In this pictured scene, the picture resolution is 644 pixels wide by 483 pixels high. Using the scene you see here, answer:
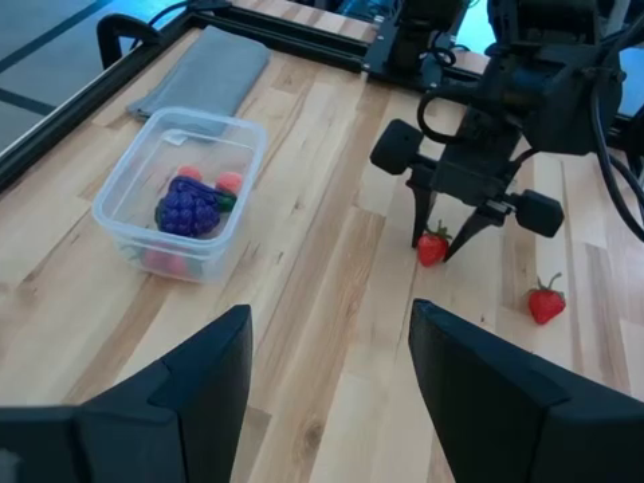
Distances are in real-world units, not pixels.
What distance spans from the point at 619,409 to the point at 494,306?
17.04 inches

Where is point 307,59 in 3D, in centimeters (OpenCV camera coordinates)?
(-2.5, -30.0, 72.0)

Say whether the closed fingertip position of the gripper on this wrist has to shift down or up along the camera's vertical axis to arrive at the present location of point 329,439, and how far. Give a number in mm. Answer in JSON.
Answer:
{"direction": "down", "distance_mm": 140}

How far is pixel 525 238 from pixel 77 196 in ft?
1.71

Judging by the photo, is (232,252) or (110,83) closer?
(232,252)

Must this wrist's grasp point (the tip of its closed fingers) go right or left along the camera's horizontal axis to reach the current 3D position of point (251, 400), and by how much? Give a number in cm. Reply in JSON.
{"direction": "left", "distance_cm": 6.1}

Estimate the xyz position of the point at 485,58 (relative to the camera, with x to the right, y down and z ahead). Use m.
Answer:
(0.285, -0.322, 0.787)

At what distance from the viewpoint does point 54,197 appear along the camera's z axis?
1.488ft

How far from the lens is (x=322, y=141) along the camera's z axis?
23.24 inches

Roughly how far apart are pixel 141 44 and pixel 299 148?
31.0 centimetres

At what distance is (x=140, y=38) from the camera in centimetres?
64.1

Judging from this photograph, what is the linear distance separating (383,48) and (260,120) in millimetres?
272

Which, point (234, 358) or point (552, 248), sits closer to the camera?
point (234, 358)

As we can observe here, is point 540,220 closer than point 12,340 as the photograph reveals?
No

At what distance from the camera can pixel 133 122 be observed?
1.812 feet

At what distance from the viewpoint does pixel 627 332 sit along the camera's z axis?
18.67 inches

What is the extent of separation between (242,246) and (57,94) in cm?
196.7

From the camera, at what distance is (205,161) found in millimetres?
530

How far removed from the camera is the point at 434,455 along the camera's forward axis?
0.36 m

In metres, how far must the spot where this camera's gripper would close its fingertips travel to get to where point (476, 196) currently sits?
0.32

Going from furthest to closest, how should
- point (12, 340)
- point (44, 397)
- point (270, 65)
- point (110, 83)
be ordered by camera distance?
1. point (270, 65)
2. point (110, 83)
3. point (12, 340)
4. point (44, 397)

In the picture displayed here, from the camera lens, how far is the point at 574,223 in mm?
570

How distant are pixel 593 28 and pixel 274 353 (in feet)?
1.23

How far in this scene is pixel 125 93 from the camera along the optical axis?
0.59 meters

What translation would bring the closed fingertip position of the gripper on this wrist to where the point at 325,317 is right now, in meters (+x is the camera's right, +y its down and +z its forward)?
(0.001, 0.053, 0.312)

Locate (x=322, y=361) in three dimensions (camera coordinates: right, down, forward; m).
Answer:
(0.000, 0.109, 0.393)

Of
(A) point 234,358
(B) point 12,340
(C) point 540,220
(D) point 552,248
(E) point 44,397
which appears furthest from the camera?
(D) point 552,248
